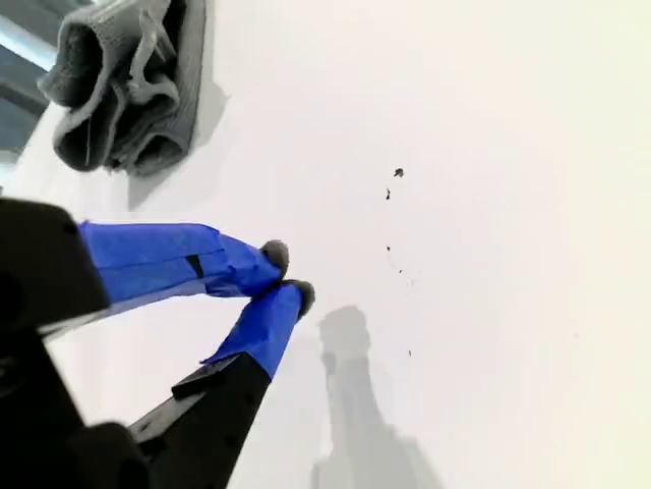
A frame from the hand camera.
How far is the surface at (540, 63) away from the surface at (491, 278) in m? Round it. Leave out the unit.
0.07

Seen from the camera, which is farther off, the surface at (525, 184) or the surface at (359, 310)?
surface at (359, 310)

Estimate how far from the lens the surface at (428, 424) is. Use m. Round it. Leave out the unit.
0.13

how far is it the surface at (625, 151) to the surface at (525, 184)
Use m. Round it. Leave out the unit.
0.03

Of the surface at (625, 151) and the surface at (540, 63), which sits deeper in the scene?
surface at (540, 63)

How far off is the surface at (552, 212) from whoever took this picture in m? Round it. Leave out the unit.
0.13

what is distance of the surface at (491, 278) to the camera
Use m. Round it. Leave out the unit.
0.14

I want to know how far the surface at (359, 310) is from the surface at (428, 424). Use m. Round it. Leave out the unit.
0.04

